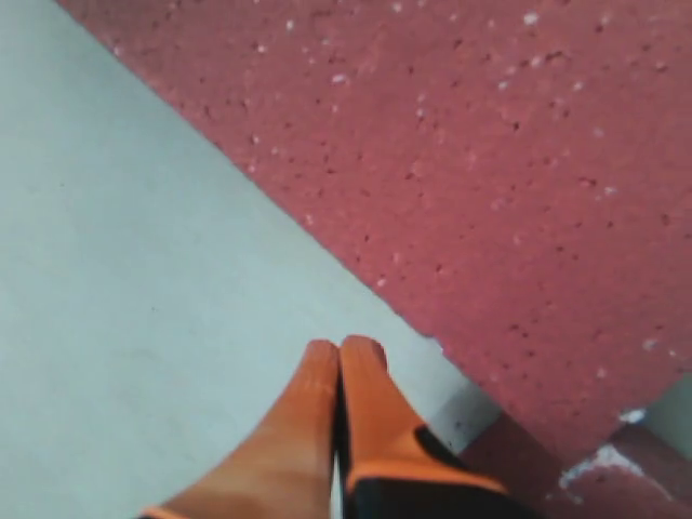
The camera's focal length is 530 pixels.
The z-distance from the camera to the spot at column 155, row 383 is 195 millimeters.
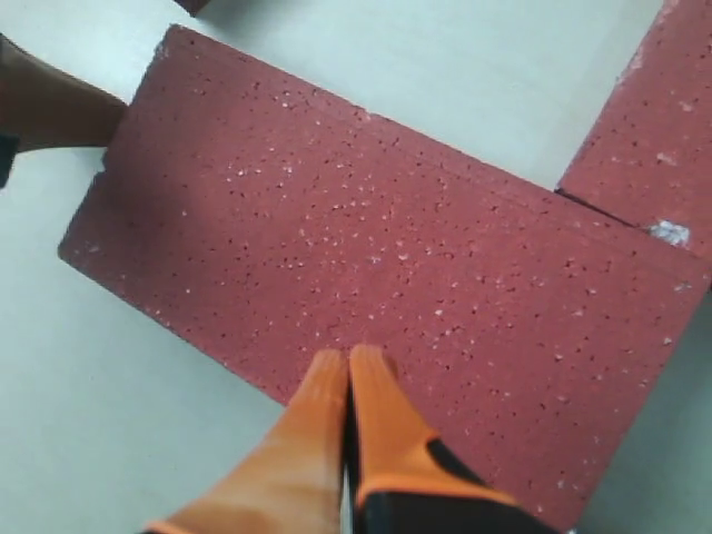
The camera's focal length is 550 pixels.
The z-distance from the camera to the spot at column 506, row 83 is 248 millimeters.
